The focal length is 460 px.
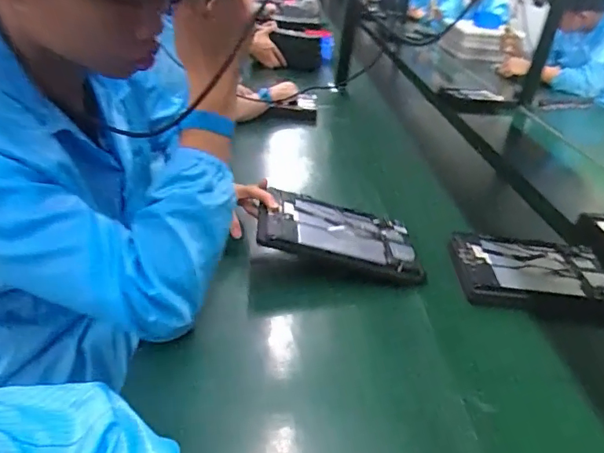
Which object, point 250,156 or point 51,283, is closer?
point 51,283

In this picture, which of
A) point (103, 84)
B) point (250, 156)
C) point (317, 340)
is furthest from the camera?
point (250, 156)

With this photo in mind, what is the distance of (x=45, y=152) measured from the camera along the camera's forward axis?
50.2 cm

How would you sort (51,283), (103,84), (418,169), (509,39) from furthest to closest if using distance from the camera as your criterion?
(509,39)
(418,169)
(103,84)
(51,283)

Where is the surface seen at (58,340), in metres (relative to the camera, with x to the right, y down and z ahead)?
(-0.339, 0.160, 0.673)

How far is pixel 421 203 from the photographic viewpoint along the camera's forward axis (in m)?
1.368

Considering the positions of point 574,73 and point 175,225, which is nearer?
point 175,225

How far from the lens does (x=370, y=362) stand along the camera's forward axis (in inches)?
20.83

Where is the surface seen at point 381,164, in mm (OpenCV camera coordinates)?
(237, -183, 1355)

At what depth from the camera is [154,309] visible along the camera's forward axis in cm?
48.9

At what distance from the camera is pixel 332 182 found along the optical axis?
127.9cm

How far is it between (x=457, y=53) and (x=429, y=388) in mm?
2026

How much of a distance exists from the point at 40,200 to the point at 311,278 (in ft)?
1.095

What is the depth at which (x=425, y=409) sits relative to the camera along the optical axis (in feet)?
1.584

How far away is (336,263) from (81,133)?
364mm

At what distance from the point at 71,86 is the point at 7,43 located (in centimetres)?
7.1

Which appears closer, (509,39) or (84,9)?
(84,9)

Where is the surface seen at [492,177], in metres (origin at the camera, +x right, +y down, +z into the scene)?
(0.576, -0.148, 1.353)

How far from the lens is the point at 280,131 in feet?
3.971

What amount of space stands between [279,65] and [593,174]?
1.413m

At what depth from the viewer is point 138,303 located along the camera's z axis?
484mm

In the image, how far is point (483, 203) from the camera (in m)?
1.380

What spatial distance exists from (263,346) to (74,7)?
394 mm
